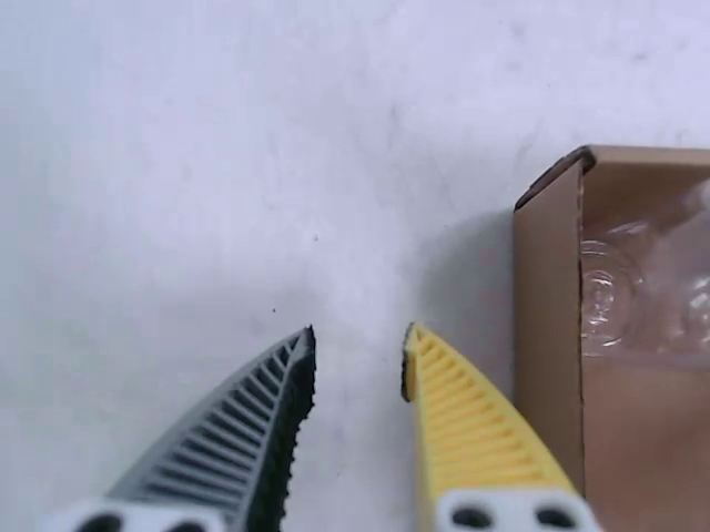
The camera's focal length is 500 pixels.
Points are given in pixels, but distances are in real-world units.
<question>What's the distance between the point at [255, 63] and the point at [582, 81]?</question>
<answer>108 millimetres.</answer>
<question>the point at [599, 112] further than 320 millimetres from cam
(Y/N)</question>
<answer>N.</answer>
<question>How far is it from the point at [328, 259] over to the point at [555, 234]?</question>
<answer>65 millimetres.</answer>
<question>How far from the camera would you say the point at [255, 63] is?</question>
<answer>162 millimetres.</answer>
<question>Give the 3D distance separating the point at [288, 328] and the point at [602, 498].</question>
<answer>106 millimetres.</answer>
<question>Out of the point at [555, 234] and the point at [328, 259], which is closer in?</question>
<answer>The point at [555, 234].</answer>
<question>Range to the point at [602, 498]?</question>
<answer>149 millimetres.</answer>
